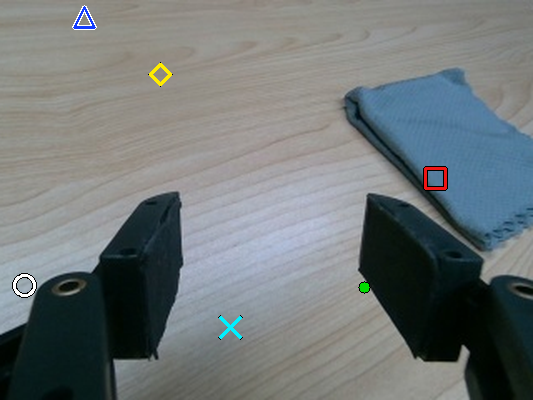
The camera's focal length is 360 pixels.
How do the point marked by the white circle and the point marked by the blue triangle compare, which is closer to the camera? the point marked by the white circle
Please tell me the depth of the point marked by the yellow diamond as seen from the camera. 21.5 cm
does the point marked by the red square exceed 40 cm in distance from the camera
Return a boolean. false
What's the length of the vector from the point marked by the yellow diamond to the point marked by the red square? 17.2 cm
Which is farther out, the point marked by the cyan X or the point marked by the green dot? the point marked by the green dot
